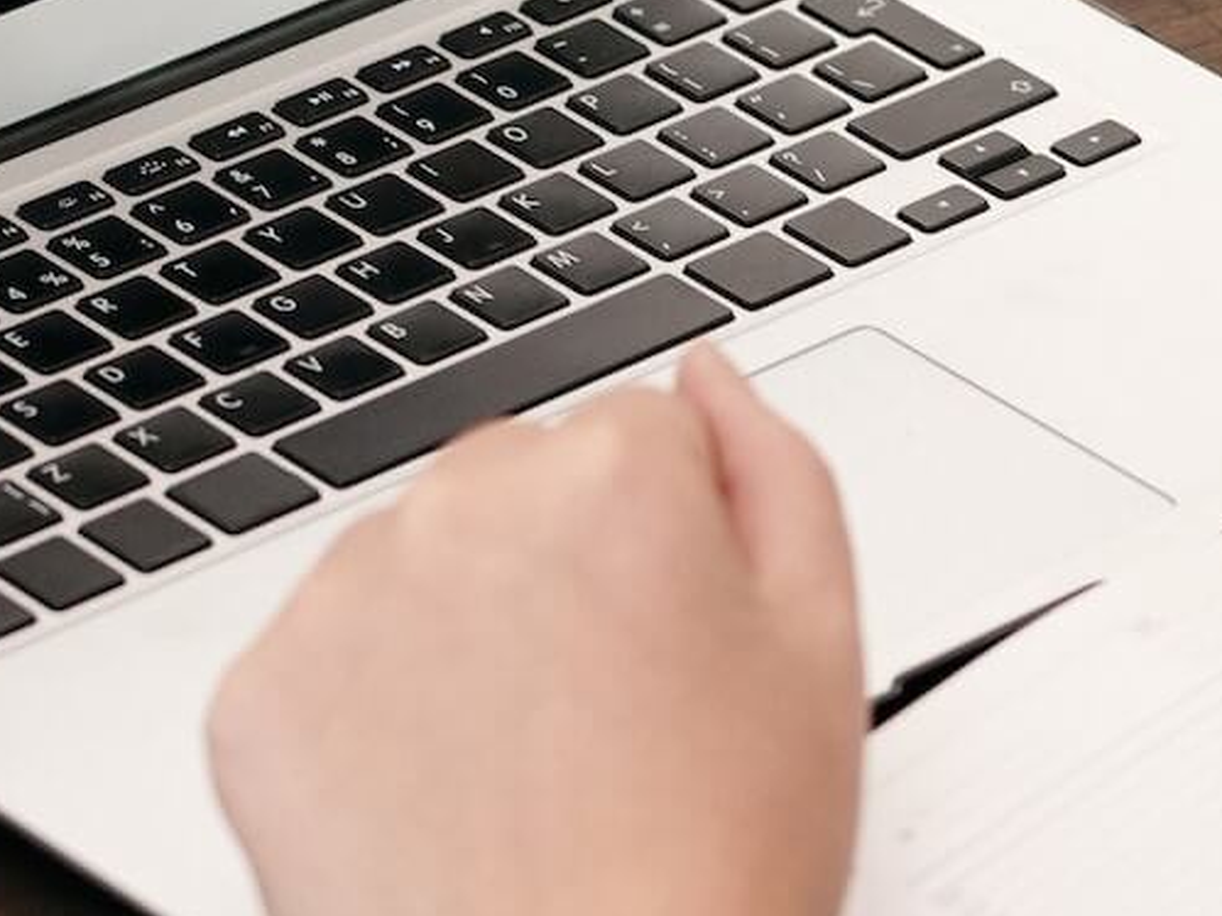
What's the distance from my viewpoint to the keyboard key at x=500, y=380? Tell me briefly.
The distance between the lens and the keyboard key at x=500, y=380 is 1134 millimeters.
